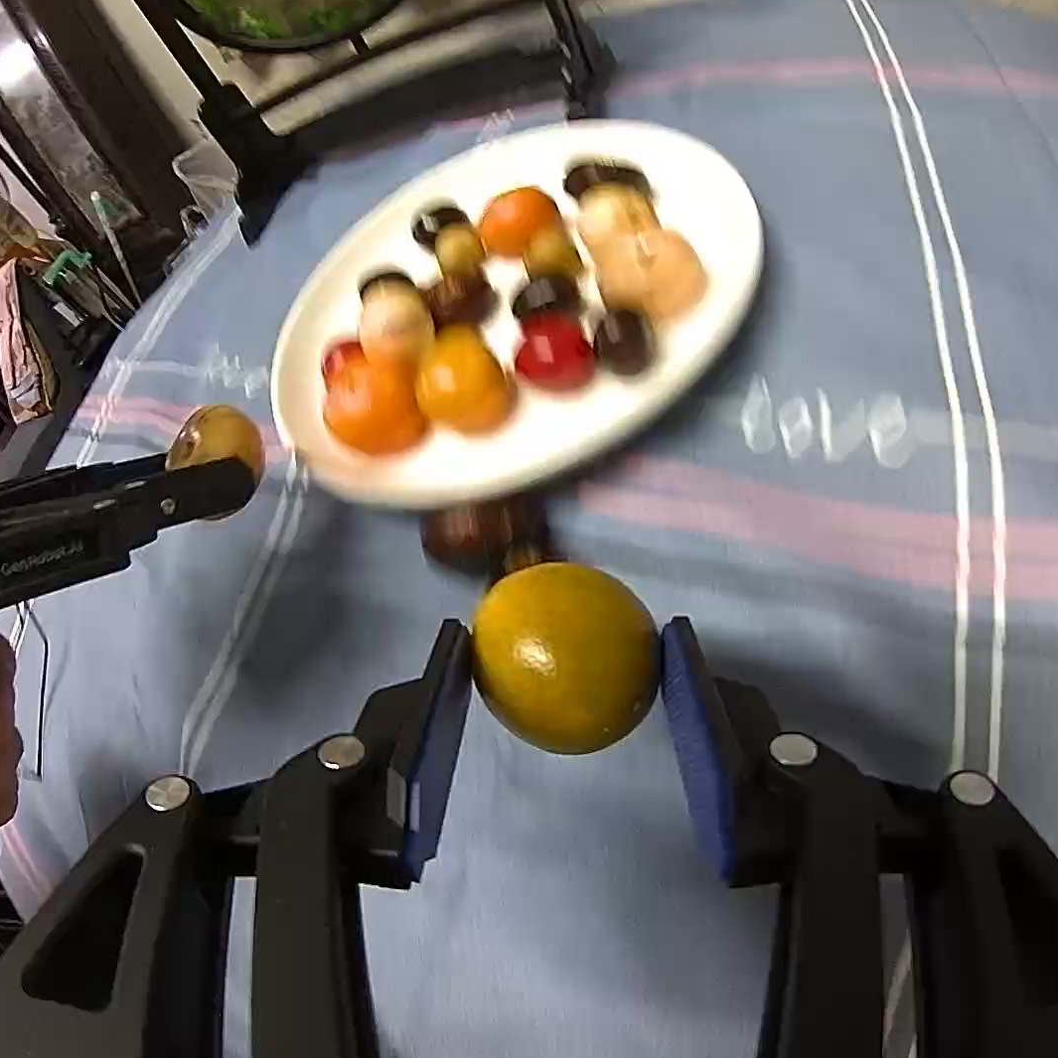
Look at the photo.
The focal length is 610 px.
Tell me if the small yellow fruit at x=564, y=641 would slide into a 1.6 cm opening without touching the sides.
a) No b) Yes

a) No

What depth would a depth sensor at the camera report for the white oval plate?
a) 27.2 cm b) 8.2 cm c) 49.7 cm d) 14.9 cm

a) 27.2 cm

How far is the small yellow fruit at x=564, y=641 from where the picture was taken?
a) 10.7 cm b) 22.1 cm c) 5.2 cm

a) 10.7 cm

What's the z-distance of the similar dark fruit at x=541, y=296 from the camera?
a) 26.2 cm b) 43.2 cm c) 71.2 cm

a) 26.2 cm

